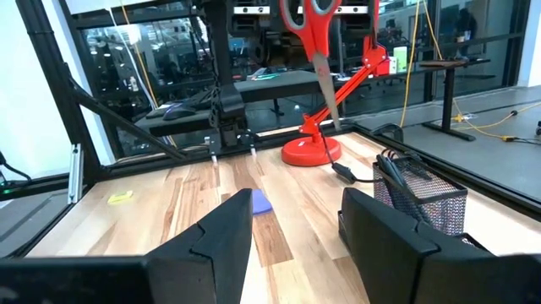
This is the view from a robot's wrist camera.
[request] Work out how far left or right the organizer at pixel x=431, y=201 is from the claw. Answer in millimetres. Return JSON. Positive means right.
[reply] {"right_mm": 145}
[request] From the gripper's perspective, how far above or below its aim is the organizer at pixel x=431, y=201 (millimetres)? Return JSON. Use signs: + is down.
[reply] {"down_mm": 85}
